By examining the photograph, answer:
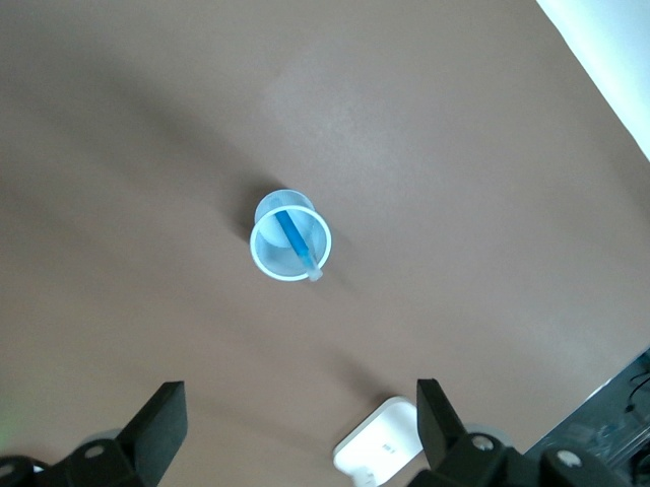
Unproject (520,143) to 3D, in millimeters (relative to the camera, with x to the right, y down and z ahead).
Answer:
(260, -137, 526)

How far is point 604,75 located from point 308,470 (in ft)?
2.436

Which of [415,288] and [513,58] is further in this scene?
[415,288]

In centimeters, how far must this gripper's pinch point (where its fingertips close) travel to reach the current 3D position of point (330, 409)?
51.0

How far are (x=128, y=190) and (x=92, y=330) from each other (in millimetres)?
207

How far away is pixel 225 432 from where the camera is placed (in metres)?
0.620

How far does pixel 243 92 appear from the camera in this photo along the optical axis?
1.516 feet

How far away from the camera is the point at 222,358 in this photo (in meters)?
0.576

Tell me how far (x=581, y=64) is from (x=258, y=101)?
16.35 inches

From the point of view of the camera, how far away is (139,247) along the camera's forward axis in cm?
50.6

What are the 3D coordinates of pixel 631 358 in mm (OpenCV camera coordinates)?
(530, 198, 679)

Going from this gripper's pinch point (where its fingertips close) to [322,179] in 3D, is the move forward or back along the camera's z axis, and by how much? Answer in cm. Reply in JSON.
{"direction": "forward", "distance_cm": 34.4}

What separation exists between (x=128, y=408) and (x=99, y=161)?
1.195 feet

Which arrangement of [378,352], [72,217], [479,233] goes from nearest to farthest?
1. [72,217]
2. [479,233]
3. [378,352]

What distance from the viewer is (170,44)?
0.435m

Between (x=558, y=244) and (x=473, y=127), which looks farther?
(x=558, y=244)

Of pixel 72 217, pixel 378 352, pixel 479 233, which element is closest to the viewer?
pixel 72 217

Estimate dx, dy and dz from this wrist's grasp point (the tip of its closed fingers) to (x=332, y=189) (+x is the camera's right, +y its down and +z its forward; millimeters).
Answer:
(17, -133, 350)

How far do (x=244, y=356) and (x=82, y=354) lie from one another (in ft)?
0.730

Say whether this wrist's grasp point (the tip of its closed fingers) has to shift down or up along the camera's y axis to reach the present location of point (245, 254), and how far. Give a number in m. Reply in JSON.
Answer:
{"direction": "up", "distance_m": 0.048}

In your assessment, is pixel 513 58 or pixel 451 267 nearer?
pixel 513 58

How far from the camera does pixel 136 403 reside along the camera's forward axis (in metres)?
0.582

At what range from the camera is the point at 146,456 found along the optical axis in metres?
0.117

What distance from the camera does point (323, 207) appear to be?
0.521 m

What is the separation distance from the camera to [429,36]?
1.532 ft

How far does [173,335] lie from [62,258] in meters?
0.173

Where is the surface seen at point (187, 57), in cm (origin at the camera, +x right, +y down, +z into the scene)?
(-15.9, -21.3, 44.2)
